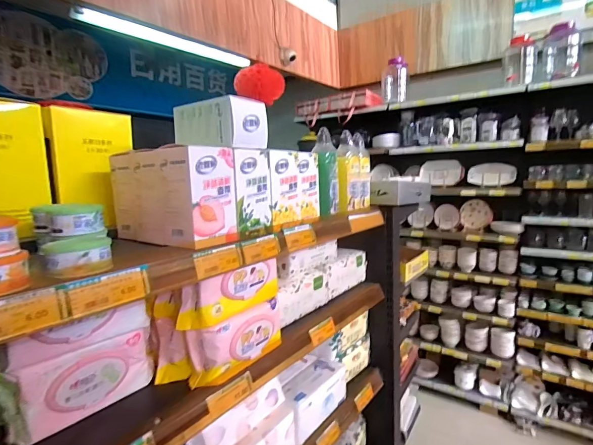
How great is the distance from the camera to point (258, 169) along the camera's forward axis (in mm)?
619

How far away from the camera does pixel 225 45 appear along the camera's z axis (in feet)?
7.127

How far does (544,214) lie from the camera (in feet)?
6.627

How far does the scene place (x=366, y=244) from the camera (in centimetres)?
103.0

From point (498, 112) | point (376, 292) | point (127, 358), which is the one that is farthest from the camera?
point (498, 112)

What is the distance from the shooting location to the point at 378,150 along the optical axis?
257.8cm

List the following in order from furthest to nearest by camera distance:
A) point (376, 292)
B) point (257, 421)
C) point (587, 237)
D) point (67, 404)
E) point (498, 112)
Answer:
point (498, 112)
point (587, 237)
point (376, 292)
point (257, 421)
point (67, 404)

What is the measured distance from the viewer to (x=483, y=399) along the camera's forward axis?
2270 mm

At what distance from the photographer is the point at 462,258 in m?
2.291

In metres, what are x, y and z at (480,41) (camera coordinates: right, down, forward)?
(1.243, -1.222, 2.281)

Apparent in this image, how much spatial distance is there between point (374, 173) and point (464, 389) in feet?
5.448

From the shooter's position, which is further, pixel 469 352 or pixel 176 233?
pixel 469 352

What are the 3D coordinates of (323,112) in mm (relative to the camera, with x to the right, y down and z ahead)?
(230, -892, 2841)

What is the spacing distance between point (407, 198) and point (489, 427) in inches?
77.61

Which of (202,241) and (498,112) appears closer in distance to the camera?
(202,241)

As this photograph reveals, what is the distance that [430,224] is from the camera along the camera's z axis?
2374 mm

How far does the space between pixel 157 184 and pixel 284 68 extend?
7.225 feet

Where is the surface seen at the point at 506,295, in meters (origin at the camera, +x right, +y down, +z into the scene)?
(1.353, 0.469, 2.161)

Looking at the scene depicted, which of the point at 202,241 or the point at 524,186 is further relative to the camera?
the point at 524,186

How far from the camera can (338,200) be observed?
2.778ft

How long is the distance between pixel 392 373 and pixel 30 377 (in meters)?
0.908

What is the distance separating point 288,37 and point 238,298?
7.833 ft

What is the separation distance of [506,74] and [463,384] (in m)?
2.057
